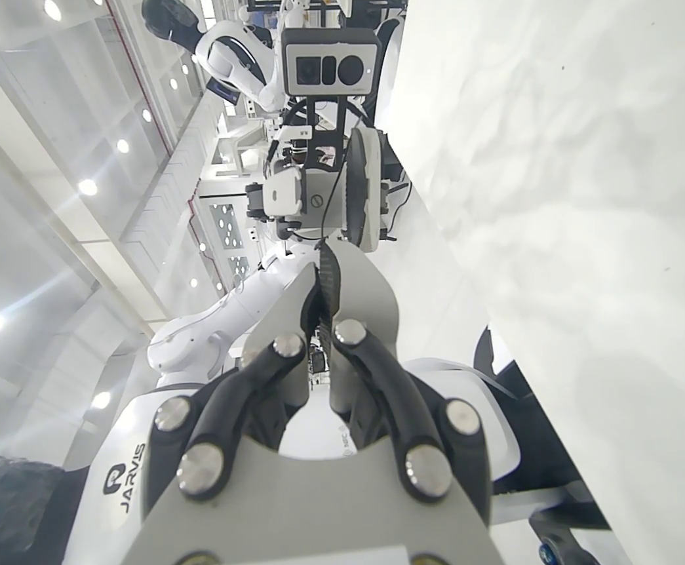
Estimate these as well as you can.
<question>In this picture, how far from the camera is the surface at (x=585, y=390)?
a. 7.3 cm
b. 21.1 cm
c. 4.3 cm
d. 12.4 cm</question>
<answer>b</answer>
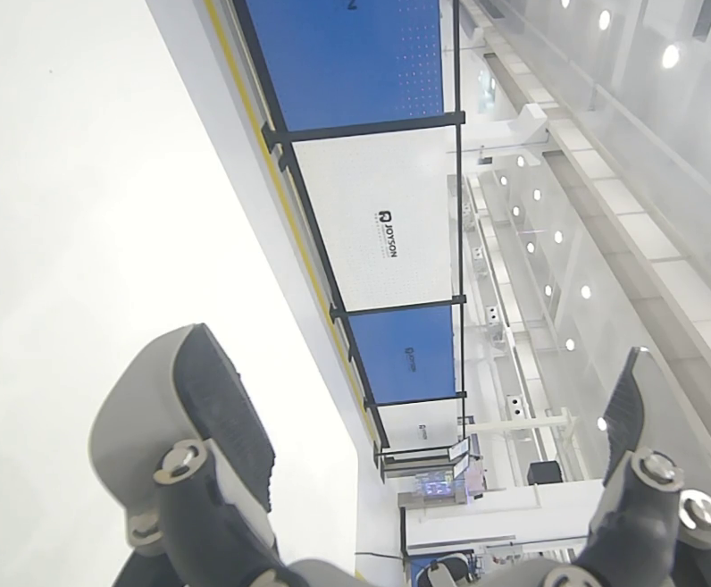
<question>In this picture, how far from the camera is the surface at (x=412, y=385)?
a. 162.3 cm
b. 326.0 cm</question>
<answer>b</answer>
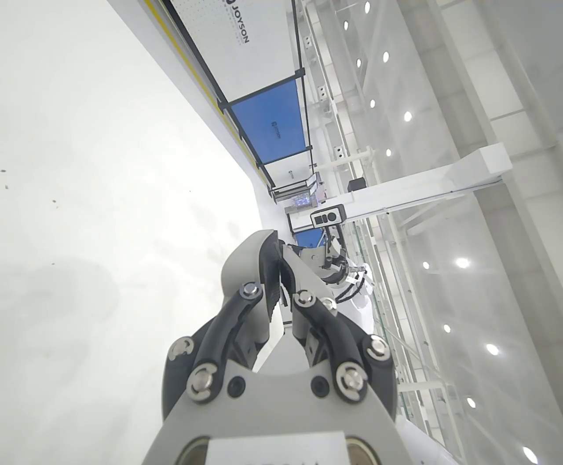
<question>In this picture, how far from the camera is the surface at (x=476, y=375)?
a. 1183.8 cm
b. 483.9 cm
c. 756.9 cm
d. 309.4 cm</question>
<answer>d</answer>
